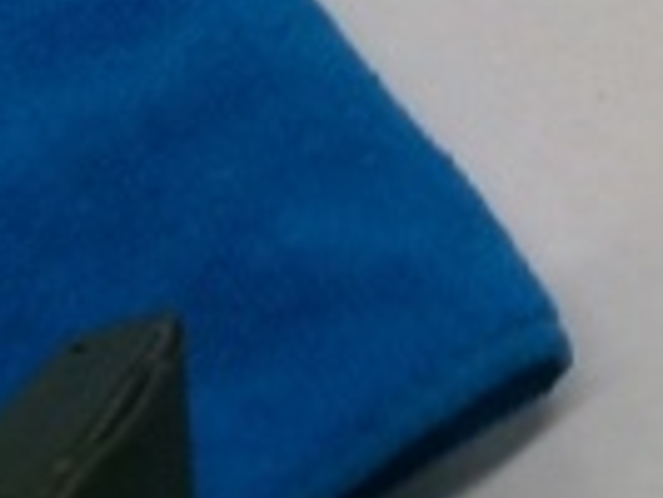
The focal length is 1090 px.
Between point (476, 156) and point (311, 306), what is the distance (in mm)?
43

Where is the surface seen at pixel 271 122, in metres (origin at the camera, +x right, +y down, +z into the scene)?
(-0.010, -0.021, 0.185)

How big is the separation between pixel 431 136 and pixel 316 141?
0.021 metres

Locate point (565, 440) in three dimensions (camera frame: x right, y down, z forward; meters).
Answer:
(0.035, 0.029, 0.159)

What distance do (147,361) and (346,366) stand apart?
6.9cm

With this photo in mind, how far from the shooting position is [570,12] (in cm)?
20.4

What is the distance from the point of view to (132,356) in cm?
9.2

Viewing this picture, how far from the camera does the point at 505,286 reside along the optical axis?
0.161 metres

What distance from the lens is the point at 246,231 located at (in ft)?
0.575

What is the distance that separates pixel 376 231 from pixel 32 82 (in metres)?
0.069

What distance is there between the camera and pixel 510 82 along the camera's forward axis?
19.5 cm

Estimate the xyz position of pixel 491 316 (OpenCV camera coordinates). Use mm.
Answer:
(24, 10, 158)

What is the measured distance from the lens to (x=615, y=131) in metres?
0.189

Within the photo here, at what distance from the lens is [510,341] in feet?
0.511

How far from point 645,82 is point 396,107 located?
0.154 ft

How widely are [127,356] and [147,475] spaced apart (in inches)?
0.44

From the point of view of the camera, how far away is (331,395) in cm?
15.6

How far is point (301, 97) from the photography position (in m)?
0.187
